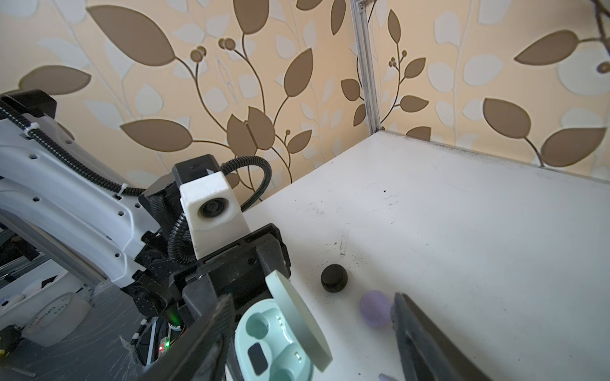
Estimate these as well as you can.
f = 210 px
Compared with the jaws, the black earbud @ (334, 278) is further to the right in the image.
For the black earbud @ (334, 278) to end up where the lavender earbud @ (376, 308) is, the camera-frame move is 5.7 cm right, 1.8 cm down and 6.0 cm back.
